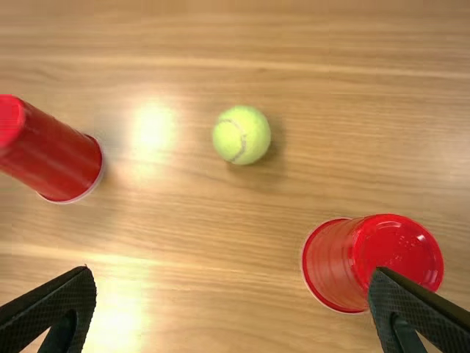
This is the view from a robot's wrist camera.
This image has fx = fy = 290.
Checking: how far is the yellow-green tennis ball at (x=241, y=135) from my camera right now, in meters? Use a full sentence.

From the viewpoint of this photo, the yellow-green tennis ball at (x=241, y=135) is 0.291 m away.

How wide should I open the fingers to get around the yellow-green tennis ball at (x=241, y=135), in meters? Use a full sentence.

The width of the yellow-green tennis ball at (x=241, y=135) is 0.064 m.

